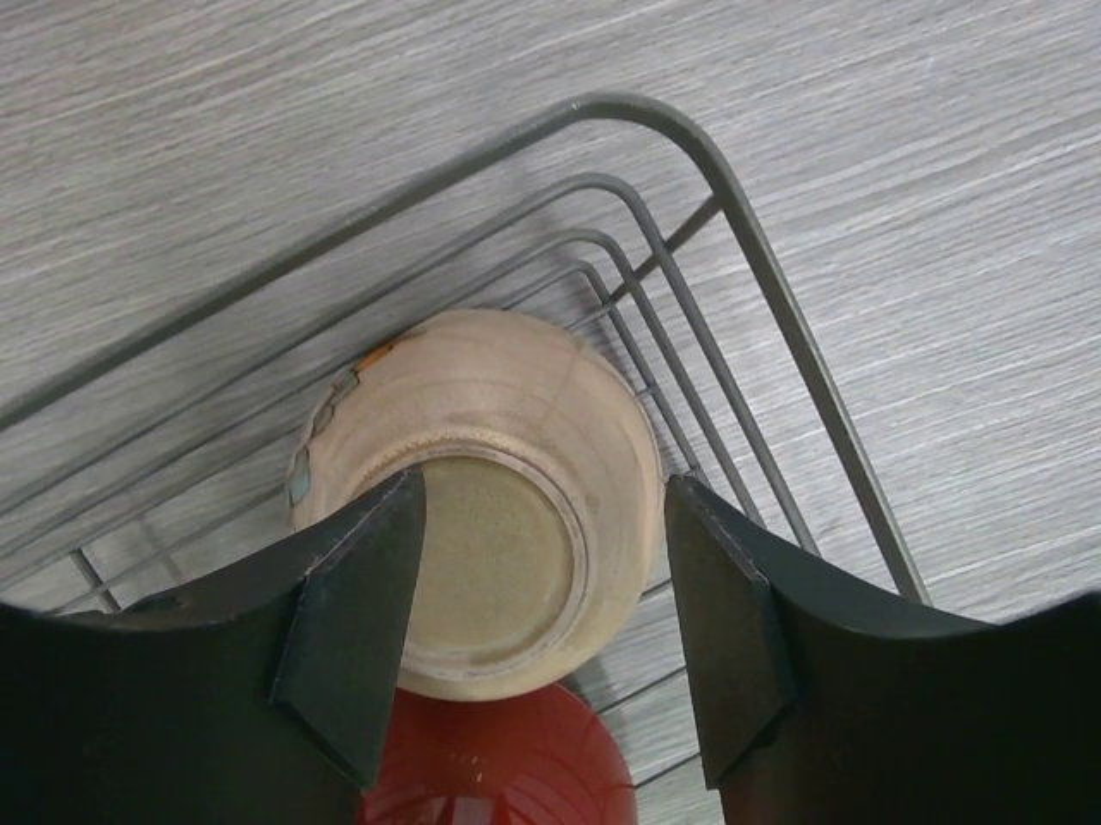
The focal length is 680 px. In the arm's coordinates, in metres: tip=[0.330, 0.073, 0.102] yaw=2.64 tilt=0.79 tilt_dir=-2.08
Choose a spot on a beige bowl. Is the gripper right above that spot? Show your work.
Beige bowl: pixel (528, 437)
Going straight down, the gripper lands at: (540, 490)
Error right in the image ≈ -0.002 m
Error up in the image ≈ 0.012 m
Image right, in the arm's axes = (cos(yaw), sin(yaw)) = (cos(2.64), sin(2.64)) = (-0.877, 0.481)
Image up, in the arm's axes = (-sin(yaw), cos(yaw)) = (-0.481, -0.877)
Move = error right × image right + error up × image up = -0.002 × (-0.877, 0.481) + 0.012 × (-0.481, -0.877) = (-0.004, -0.011) m
Target = tip + move = (0.330, 0.073) + (-0.004, -0.011) = (0.326, 0.062) m
Length of the move = √((-0.004)² + (-0.011)²) = 0.012 m
Lined up (within 0.02 m)? 0.012 < 0.02, so yes
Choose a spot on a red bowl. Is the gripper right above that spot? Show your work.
Red bowl: pixel (525, 760)
Going straight down, the gripper lands at: (540, 490)
Error right in the image ≈ -0.005 m
Error up in the image ≈ -0.089 m
Image right, in the arm's axes = (cos(yaw), sin(yaw)) = (cos(2.64), sin(2.64)) = (-0.877, 0.481)
Image up, in the arm's axes = (-sin(yaw), cos(yaw)) = (-0.481, -0.877)
Move = error right × image right + error up × image up = -0.005 × (-0.877, 0.481) + (-0.089) × (-0.481, -0.877) = (0.047, 0.076) m
Target = tip + move = (0.330, 0.073) + (0.047, 0.076) = (0.377, 0.149) m
Length of the move = √(0.047² + 0.076²) = 0.089 m
Lined up (within 0.02 m)? 0.089 ≥ 0.02, so no
